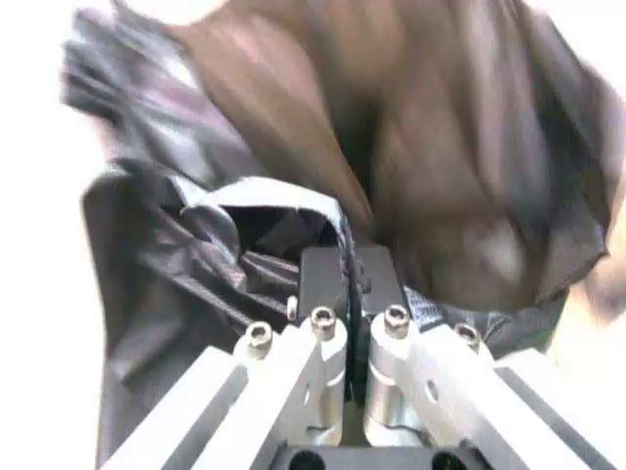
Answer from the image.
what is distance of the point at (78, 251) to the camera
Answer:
Looks like 0.190 m.
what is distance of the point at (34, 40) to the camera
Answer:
Looks like 0.198 m.
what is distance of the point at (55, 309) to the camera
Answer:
Looks like 0.177 m.
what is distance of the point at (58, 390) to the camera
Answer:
Looks like 0.171 m.
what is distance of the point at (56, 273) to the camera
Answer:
Looks like 0.180 m.
